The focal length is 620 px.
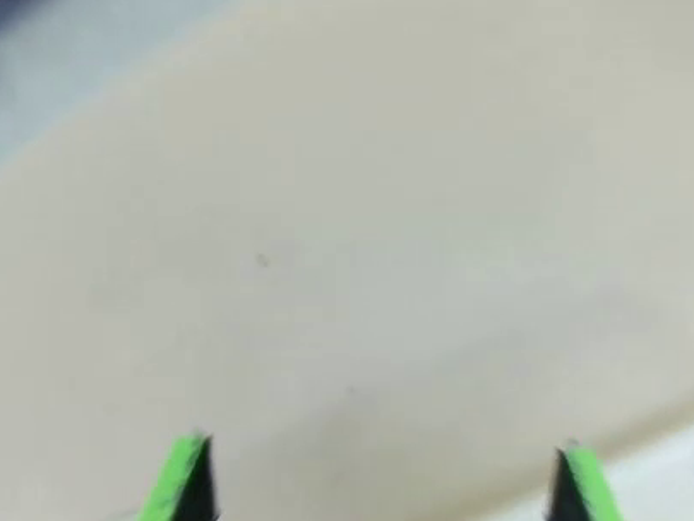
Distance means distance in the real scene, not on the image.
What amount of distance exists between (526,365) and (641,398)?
68mm

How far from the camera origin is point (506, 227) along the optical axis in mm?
328

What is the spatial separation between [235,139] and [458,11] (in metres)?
0.153

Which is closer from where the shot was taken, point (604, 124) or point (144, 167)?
point (604, 124)

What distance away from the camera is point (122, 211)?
0.367 meters

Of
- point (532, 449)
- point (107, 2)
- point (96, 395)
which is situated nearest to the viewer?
point (532, 449)

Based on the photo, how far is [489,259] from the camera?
12.88 inches

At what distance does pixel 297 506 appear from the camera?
32.9 cm

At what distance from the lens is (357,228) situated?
34.1 centimetres

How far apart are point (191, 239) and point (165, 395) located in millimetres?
93

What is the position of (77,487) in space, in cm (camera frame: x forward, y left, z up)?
(35.2, 17.2, -14.2)

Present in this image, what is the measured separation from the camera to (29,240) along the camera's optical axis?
378 millimetres

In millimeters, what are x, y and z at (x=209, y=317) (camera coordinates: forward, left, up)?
(350, 79, -32)

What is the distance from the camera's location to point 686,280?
307mm

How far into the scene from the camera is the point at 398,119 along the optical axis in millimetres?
344

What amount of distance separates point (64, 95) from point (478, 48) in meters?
1.288

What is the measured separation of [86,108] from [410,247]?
0.233m

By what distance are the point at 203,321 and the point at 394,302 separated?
111mm

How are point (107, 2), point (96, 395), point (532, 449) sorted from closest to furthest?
point (532, 449) → point (96, 395) → point (107, 2)

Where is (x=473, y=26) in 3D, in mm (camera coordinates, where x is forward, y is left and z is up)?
(344, -74, 138)

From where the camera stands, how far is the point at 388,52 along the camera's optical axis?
35.0cm

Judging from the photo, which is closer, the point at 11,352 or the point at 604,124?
the point at 604,124
